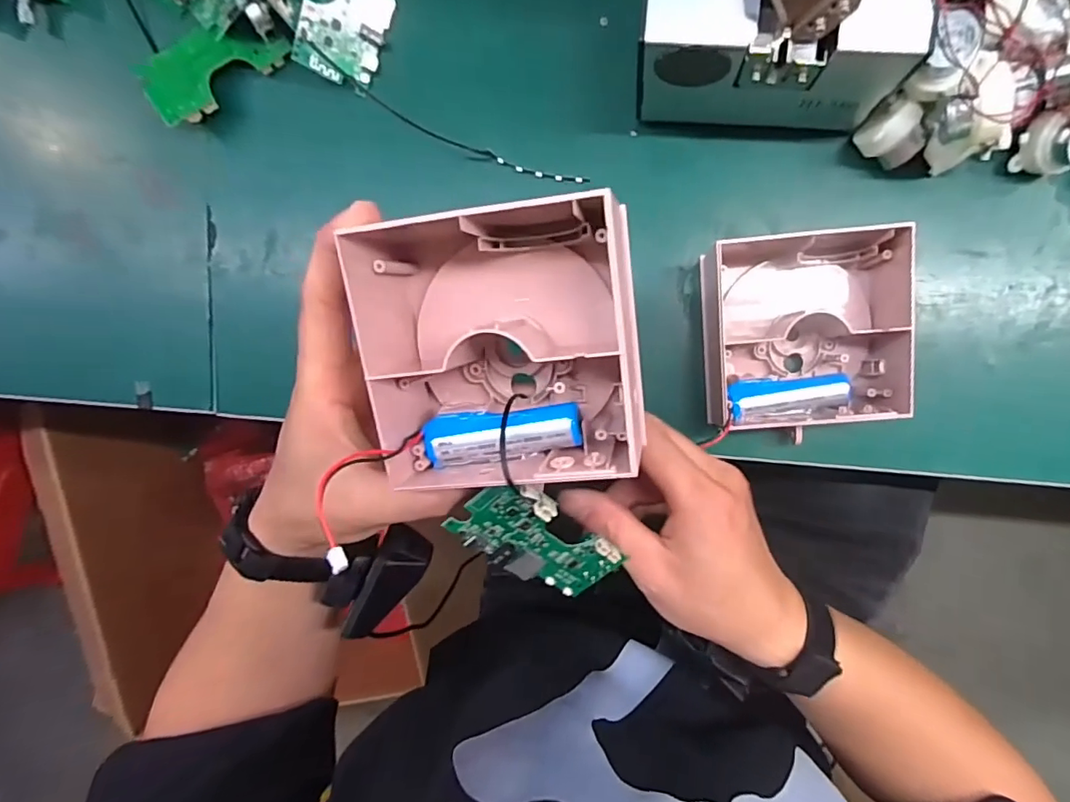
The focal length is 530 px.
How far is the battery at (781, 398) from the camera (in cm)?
30.9
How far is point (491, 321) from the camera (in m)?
0.179
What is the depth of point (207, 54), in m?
0.304
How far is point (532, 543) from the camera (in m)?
0.237
